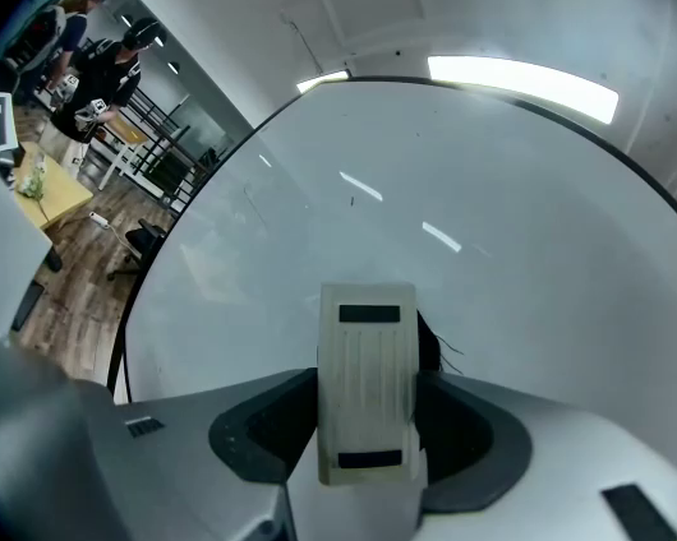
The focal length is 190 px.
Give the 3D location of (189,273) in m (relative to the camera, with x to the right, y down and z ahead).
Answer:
(-0.244, 0.004, 0.282)

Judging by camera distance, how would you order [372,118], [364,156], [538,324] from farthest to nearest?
[372,118] > [364,156] > [538,324]

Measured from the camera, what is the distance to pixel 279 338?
163 mm

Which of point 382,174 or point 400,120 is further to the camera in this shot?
point 400,120

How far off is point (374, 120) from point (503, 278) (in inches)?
10.23

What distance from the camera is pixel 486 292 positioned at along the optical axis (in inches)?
4.26

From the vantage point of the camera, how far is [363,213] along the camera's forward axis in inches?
6.87

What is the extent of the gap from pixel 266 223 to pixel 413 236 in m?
0.174

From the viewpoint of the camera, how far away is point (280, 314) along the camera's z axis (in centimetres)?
17.2

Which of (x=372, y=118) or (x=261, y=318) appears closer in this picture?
(x=261, y=318)

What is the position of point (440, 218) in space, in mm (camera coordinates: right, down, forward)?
(82, -43, 141)

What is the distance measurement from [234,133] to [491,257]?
223.24 inches

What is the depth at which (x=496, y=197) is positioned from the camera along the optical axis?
0.414 ft

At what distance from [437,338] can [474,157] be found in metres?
0.176

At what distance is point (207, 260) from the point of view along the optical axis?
10.49 inches

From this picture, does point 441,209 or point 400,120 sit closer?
point 441,209

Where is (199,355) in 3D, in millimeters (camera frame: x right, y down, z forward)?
(-173, 102, 204)

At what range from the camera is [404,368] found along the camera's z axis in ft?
0.289

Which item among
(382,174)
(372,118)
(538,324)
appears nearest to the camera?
(538,324)

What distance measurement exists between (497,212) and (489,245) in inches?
1.31

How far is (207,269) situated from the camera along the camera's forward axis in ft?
0.844

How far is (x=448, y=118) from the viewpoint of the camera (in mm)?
180

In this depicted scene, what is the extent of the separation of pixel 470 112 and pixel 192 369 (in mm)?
478
